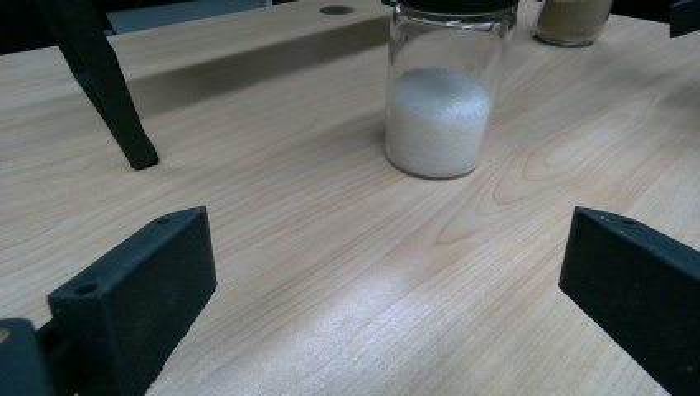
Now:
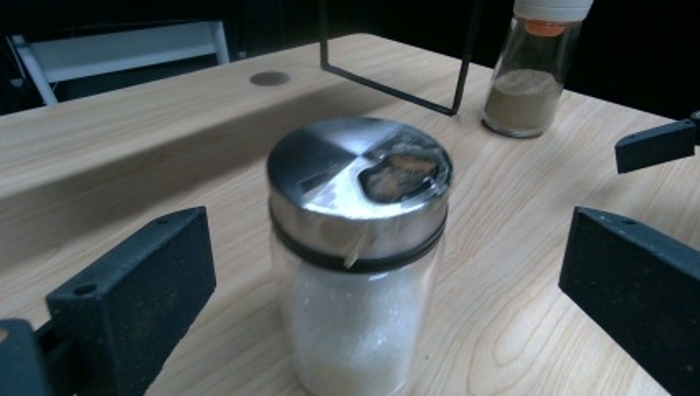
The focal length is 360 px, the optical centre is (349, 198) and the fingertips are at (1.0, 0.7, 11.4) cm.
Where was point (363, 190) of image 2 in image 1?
out of view
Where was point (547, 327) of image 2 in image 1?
[589, 150]
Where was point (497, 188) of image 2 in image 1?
[548, 76]
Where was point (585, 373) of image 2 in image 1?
[619, 173]
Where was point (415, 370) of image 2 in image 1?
[481, 165]
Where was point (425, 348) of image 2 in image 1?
[488, 156]
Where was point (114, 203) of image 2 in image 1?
[227, 81]
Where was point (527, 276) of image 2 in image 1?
[573, 124]
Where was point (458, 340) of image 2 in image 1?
[514, 154]
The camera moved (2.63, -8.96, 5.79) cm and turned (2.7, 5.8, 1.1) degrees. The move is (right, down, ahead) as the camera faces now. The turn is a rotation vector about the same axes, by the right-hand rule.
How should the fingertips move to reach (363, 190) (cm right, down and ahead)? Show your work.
Same point in image 1: out of view, so can't triangulate
Estimated depth ≈ 9.5 cm
Right of the camera = (x − centre x) × depth ÷ focal length = (363 − 349) × 9.5 ÷ 360 = 0.4 cm
Down from the camera = (y − centre y) × depth ÷ focal length = (190 − 198) × 9.5 ÷ 360 = -0.2 cm
From the fingertips = (right, down, depth) − fingertips = (0.4, -0.2, 9.5) − (1.0, 0.7, 11.4) = (-0.6, -0.9, -1.9) cm
Is that point where the fingertips would close? maybe
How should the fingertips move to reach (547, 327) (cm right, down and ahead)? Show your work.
Same point in image 1: (589, 150)
Lens distortion: small
Corrected for the turn = (589, 150) rotated by (-2.7, -5.8, -1.1) degrees = (538, 166)
Disparity in y = 166 − 327 = -161 px
Pixels from centre = 166 − 198 = -32 px
Depth = (focal length × move down − pixels from centre × move ahead) ÷ disparity = (360 × (-8.96) − (-32) × 5.79) ÷ (-161) = (-3225.6 − (-185.28)) ÷ (-161) = -3040.32 ÷ (-161) = 18.9 cm
Right of the camera = (x − centre x) × depth ÷ focal length = (547 − 349) × 18.9 ÷ 360 = 10.4 cm
Down from the camera = (y − centre y) × depth ÷ focal length = (327 − 198) × 18.9 ÷ 360 = 6.8 cm
From the fingertips = (right, down, depth) − fingertips = (10.4, 6.8, 18.9) − (1.0, 0.7, 11.4) = (9.4, 6.1, 7.5) cm
Is that point where the fingertips would close? no
